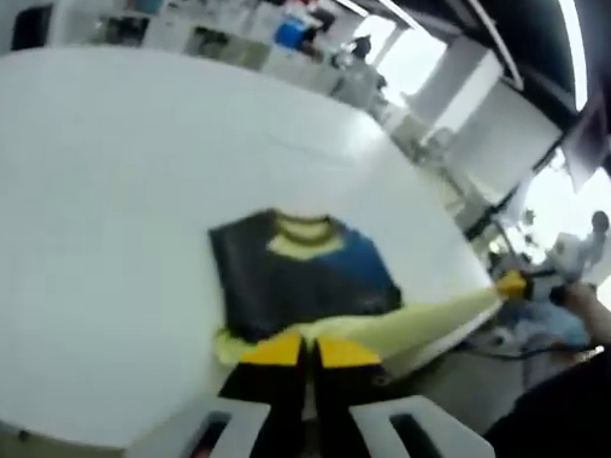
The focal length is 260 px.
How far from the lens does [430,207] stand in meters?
0.867

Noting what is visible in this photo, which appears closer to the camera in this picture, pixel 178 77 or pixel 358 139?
pixel 178 77

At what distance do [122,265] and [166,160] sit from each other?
22.6cm

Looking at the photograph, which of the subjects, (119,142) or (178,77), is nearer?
(119,142)

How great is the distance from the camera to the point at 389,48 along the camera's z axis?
15.291ft

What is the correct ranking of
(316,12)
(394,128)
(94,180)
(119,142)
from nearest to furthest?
(94,180)
(119,142)
(394,128)
(316,12)

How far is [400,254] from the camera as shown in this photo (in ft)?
1.844

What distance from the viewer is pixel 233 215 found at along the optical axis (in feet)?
1.322

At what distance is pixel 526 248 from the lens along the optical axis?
82.7 cm

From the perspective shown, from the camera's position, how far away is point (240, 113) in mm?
644

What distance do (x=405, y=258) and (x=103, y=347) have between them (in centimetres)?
58.6

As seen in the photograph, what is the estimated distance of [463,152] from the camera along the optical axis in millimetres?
4084

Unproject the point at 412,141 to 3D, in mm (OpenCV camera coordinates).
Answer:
(1738, -1417, 3735)

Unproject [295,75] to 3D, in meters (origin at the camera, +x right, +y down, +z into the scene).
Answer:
(-0.096, -1.525, 2.222)

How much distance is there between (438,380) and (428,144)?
4000mm

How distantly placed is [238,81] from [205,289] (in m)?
0.822

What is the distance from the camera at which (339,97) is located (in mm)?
2541

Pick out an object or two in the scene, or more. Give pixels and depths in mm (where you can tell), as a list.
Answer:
- yellow strip [429, 318]
- big white table [56, 224]
- garment [297, 266]: 388 mm
